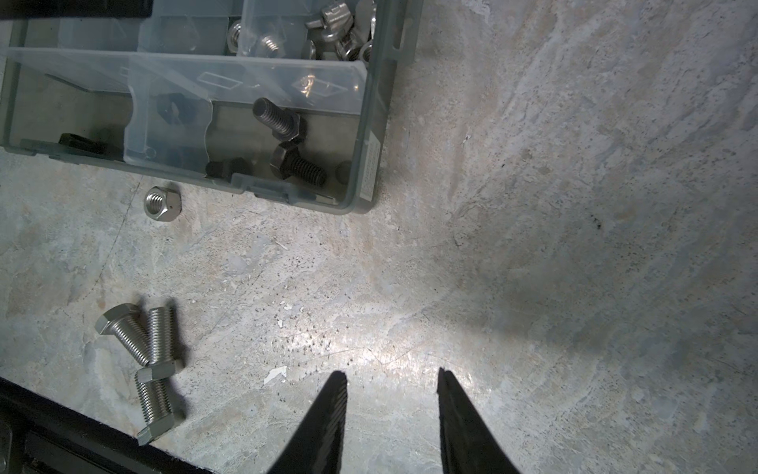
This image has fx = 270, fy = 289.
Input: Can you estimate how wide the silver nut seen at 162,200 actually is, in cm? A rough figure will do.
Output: That'd be about 3 centimeters.
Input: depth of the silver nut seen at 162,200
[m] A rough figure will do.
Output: Around 0.22 meters.
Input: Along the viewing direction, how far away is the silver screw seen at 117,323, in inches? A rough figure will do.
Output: The depth is 8 inches.
